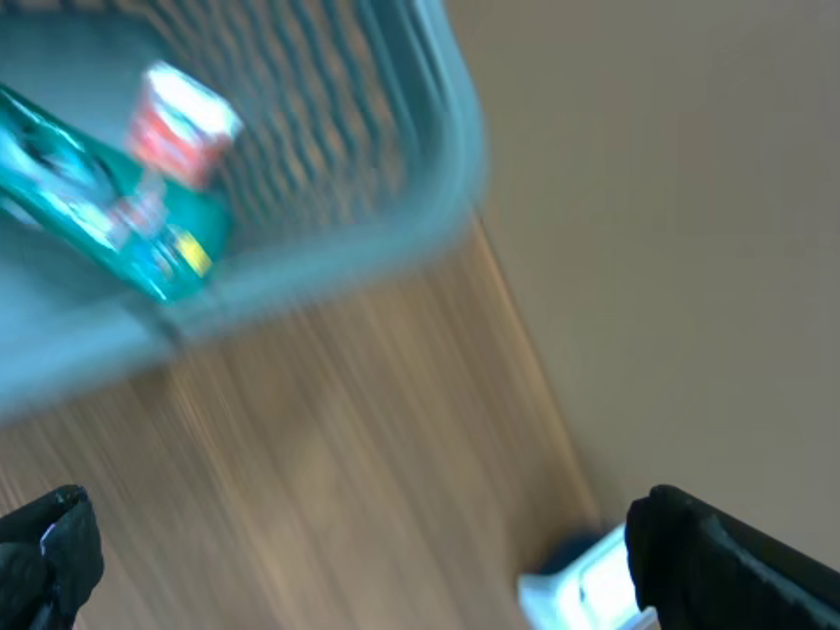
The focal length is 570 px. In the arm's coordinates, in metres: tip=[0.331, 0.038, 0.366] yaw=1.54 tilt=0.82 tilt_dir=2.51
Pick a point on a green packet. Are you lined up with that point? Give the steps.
Green packet: at (76, 195)
Where the gripper would land if lowered vertically: (103, 444)
Error right in the image ≈ -0.038 m
Error up in the image ≈ 0.162 m
Image right, in the arm's axes = (cos(yaw), sin(yaw)) = (cos(1.54), sin(1.54)) = (0.031, 1.000)
Image up, in the arm's axes = (-sin(yaw), cos(yaw)) = (-1.000, 0.031)
Move = error right × image right + error up × image up = -0.038 × (0.031, 1.000) + 0.162 × (-1.000, 0.031) = (-0.163, -0.033) m
Goal = tip + move = (0.331, 0.038) + (-0.163, -0.033) = (0.168, 0.005) m
Distance to move = √((-0.163)² + (-0.033)²) = 0.166 m
Lined up (within 0.02 m)? 0.166 ≥ 0.02, so no
